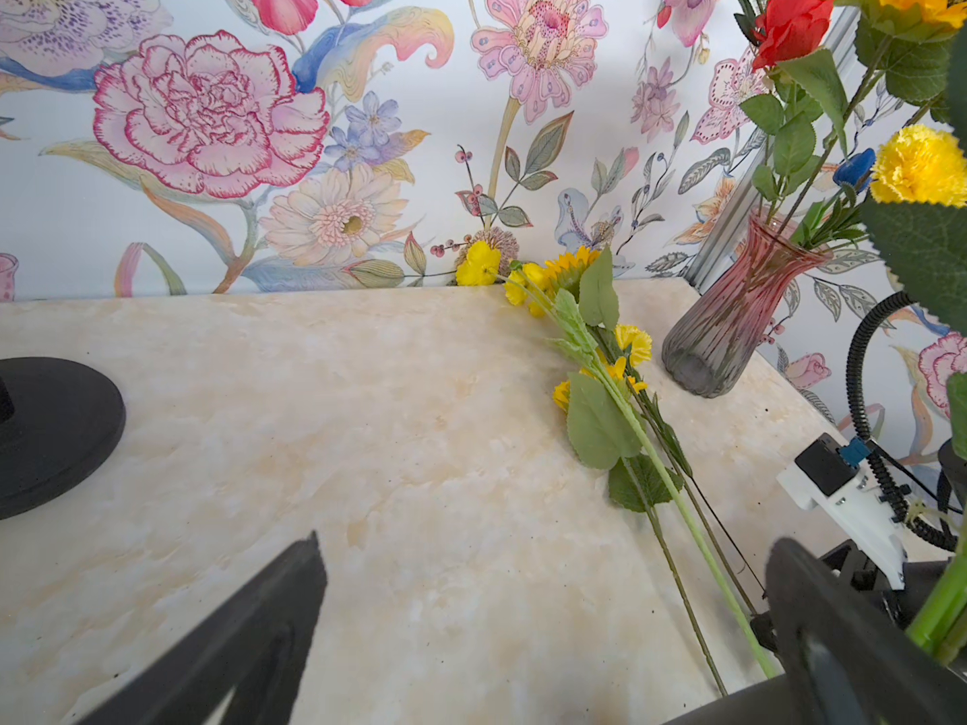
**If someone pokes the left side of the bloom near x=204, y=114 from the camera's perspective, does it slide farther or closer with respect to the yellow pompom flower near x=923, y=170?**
Closer

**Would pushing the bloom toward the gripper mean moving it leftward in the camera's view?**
No

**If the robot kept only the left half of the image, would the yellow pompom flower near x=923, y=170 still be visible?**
No

